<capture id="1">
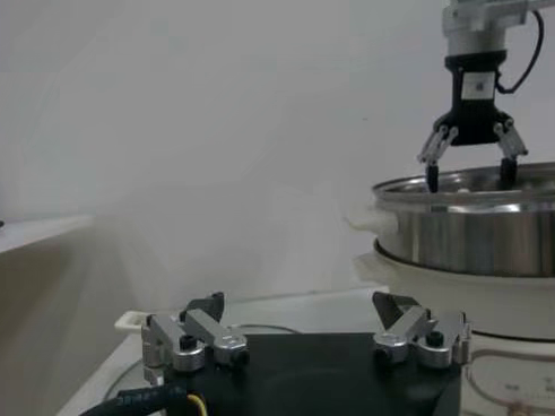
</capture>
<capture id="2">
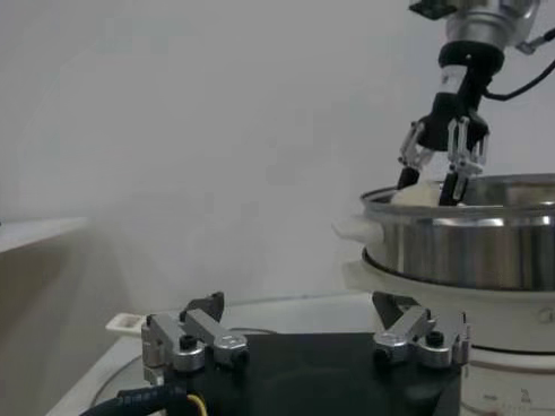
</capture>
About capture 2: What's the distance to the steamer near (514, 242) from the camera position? 29.5 centimeters.
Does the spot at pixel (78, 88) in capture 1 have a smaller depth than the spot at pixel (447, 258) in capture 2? Nope.
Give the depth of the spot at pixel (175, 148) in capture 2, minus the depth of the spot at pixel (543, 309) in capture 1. 39.7 centimeters.
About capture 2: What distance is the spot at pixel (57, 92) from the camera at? 68.7 centimeters.
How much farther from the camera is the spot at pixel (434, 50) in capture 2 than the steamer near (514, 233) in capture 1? 36.9 centimeters.
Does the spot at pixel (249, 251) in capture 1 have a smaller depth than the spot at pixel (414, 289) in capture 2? Nope.
